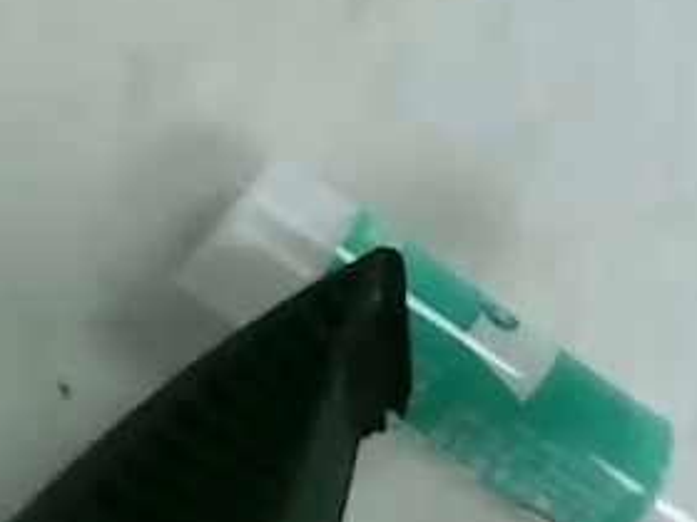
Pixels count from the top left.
The spot at pixel (180, 393) is at a depth of 11.0 cm.
The camera sees the spot at pixel (521, 297) at a depth of 17.2 cm.
The distance between the lens and the spot at pixel (673, 351) is 17.5 cm.
Measured from the camera, the spot at pixel (51, 13) is 16.2 cm away.
The estimated depth of the spot at pixel (78, 217) from the camera is 16.0 cm.
Comparing how far the spot at pixel (628, 478) and the spot at pixel (439, 88) are from the camera, the farther is the spot at pixel (439, 88).
